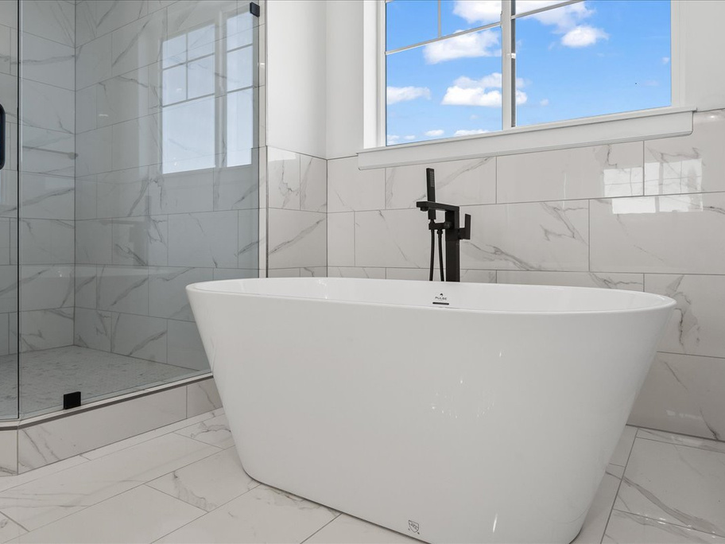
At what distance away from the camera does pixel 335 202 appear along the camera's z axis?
2740 mm

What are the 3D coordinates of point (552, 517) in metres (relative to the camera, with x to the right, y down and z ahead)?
(0.44, 0.56, 1.09)

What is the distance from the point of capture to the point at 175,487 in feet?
4.91

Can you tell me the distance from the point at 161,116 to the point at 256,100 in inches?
18.6

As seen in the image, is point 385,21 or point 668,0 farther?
point 385,21

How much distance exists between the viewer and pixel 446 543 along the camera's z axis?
1.17 m

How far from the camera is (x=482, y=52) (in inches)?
95.8

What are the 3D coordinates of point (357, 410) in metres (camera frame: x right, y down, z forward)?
(-0.01, 0.35, 1.23)

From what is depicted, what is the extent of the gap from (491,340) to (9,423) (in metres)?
1.58

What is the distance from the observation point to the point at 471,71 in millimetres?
2477

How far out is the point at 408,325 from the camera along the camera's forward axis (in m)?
1.10

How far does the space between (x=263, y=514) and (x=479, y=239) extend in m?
1.47

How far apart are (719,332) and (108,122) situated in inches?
101

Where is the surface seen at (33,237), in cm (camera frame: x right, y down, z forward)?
(-123, -13, 186)

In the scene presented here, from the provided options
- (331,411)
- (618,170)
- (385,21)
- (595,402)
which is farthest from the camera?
(385,21)

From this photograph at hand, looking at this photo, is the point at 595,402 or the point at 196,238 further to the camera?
the point at 196,238

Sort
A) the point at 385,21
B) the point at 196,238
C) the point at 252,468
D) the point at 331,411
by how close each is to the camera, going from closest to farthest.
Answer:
the point at 331,411 < the point at 252,468 < the point at 196,238 < the point at 385,21

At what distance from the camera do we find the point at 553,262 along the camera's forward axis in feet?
6.74

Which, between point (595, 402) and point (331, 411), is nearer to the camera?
point (595, 402)

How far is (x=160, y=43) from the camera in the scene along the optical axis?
7.27 feet

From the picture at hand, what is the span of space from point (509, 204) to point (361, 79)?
112cm

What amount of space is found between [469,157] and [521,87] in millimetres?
431

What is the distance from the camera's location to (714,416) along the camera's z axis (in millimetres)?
1758
